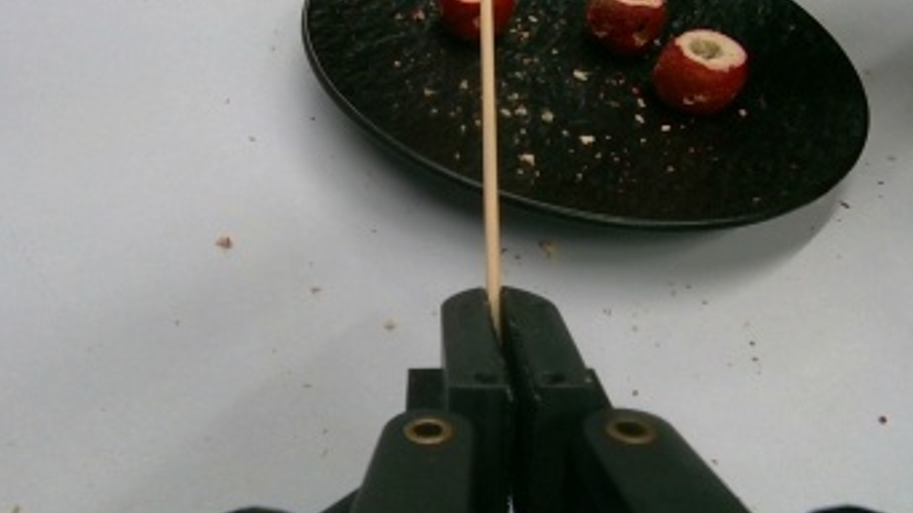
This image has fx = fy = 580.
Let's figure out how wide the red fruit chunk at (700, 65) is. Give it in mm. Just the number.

29

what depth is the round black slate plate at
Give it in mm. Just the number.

190

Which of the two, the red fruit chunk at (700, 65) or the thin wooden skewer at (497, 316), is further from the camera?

red fruit chunk

